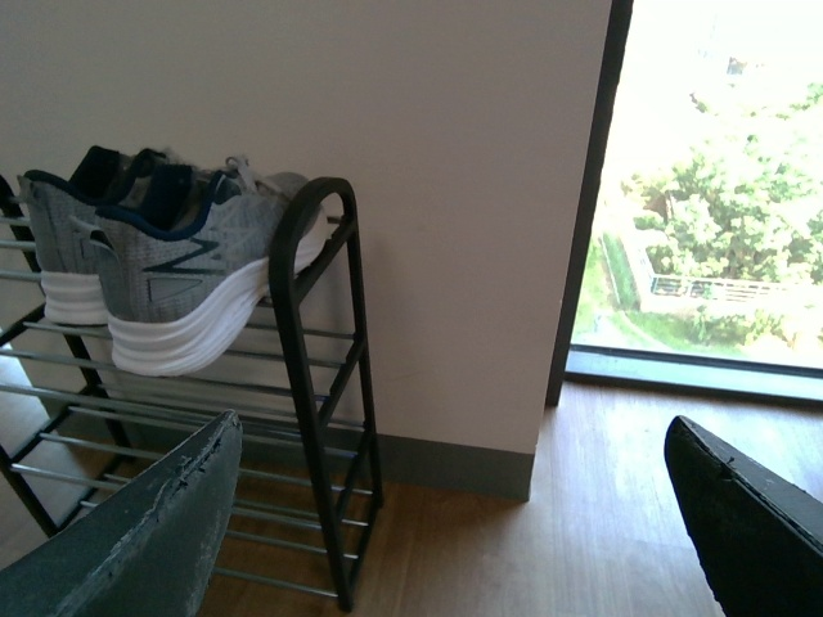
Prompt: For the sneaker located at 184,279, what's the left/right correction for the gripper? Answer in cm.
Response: left 17cm

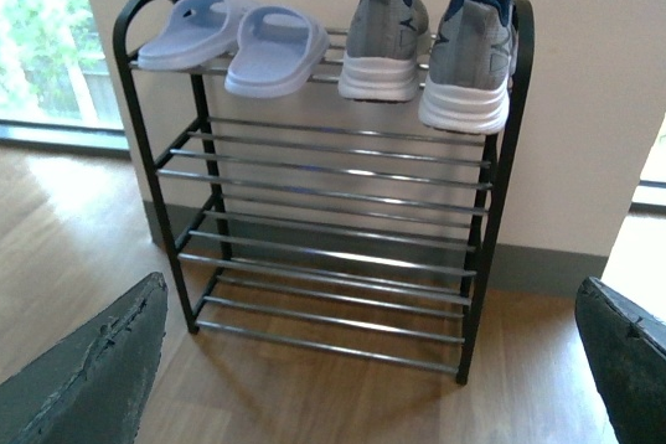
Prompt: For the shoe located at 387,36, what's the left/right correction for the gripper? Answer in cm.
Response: right 5cm

